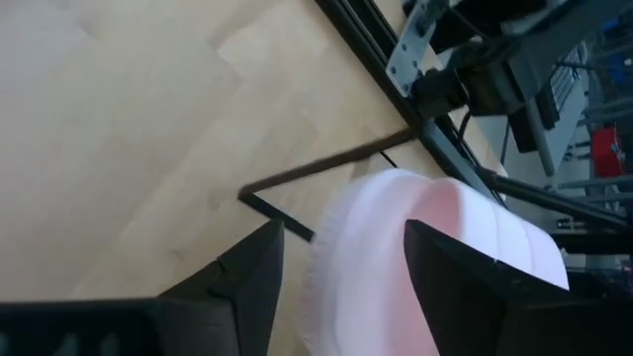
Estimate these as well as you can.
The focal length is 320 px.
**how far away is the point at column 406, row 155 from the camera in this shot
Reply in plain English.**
The distance between the lens and the point at column 406, row 155 is 17.2 inches.

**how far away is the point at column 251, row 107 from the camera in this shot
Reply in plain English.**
The distance between the lens and the point at column 251, row 107 is 11.3 inches.

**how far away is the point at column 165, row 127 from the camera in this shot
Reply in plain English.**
The distance between the lens and the point at column 165, row 127 is 9.3 inches.

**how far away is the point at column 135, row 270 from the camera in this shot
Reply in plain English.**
The distance between the lens and the point at column 135, row 270 is 8.4 inches.

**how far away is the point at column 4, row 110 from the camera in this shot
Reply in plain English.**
The distance between the lens and the point at column 4, row 110 is 7.1 inches.

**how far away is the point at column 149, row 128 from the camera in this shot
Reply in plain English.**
The distance between the lens and the point at column 149, row 128 is 9.0 inches.

